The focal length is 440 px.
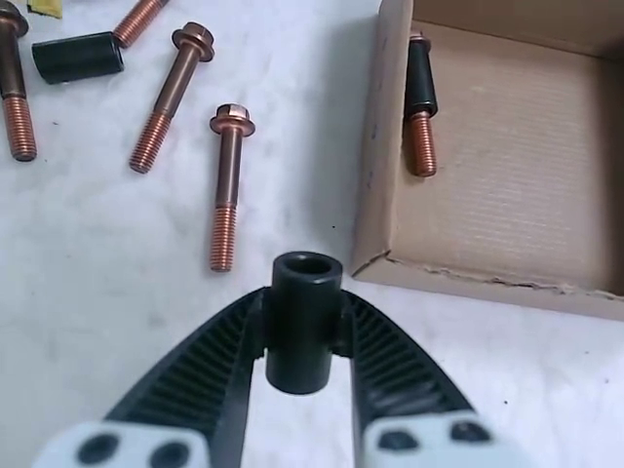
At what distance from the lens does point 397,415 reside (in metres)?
0.08

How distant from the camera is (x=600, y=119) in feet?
0.78

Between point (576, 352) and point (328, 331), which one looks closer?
point (328, 331)

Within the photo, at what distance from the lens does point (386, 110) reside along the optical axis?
17.8 cm

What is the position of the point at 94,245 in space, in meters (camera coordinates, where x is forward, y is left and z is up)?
(0.188, 0.096, -0.005)

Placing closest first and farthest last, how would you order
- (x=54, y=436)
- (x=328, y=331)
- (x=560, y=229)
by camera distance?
(x=328, y=331)
(x=54, y=436)
(x=560, y=229)

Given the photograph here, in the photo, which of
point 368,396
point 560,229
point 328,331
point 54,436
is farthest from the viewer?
point 560,229

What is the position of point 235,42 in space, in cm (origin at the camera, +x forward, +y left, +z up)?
(22.4, 4.4, 9.7)

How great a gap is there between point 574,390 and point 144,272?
0.20 metres

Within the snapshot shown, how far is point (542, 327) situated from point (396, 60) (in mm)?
135

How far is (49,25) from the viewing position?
214 mm

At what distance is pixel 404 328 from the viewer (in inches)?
7.65

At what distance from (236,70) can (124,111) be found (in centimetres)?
5.7

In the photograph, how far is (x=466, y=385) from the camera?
0.624ft

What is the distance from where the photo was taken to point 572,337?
0.665 feet

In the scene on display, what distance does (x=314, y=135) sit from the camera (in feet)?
0.71

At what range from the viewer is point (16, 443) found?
0.16 meters

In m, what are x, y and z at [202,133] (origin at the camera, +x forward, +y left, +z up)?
(0.208, 0.056, 0.048)

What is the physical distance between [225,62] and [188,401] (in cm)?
18.1

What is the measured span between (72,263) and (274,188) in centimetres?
9.1

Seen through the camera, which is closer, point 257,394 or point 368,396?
point 368,396

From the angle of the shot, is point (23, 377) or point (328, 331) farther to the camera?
point (23, 377)

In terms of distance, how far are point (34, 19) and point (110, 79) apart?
5.2 centimetres
